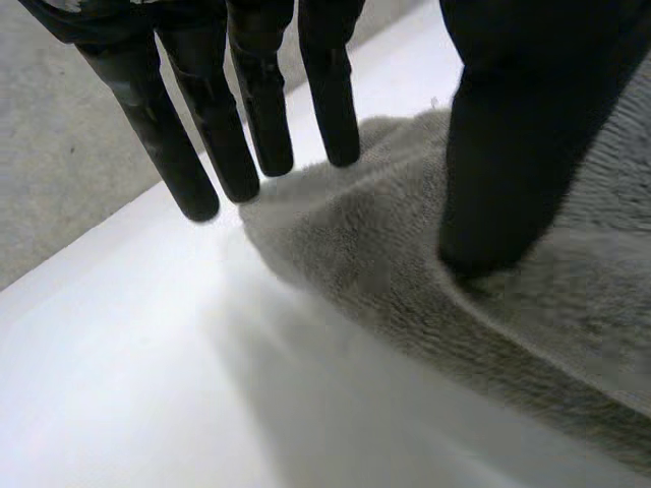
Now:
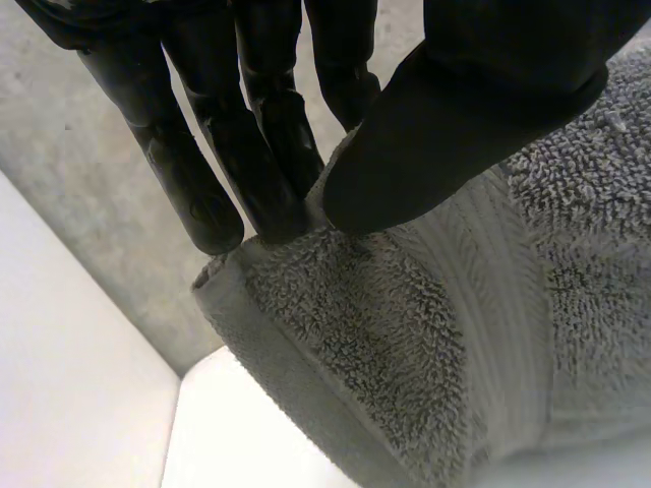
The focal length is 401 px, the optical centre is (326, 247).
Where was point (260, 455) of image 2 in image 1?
out of view
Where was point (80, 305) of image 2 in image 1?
out of view
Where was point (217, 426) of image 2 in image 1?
out of view
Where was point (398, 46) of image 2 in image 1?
out of view
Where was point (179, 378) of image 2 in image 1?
out of view
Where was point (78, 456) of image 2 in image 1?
out of view
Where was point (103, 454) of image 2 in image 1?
out of view
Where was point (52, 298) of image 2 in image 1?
out of view
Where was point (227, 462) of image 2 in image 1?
out of view
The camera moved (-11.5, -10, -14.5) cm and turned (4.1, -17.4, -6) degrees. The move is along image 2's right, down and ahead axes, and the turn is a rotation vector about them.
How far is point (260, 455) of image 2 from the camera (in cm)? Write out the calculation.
In image 1: out of view, so can't triangulate
Depth by eye ≈ 48.5 cm
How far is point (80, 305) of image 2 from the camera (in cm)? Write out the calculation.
In image 1: out of view, so can't triangulate
Depth by eye ≈ 62.6 cm
